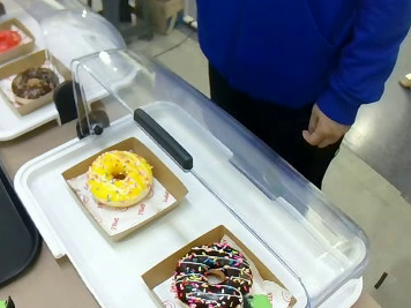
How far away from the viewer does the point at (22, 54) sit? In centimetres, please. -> 83.8 centimetres.
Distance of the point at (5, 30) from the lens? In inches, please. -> 35.7 inches.
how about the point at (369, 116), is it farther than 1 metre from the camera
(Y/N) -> Y.
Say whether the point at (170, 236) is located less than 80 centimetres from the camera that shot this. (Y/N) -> Y.
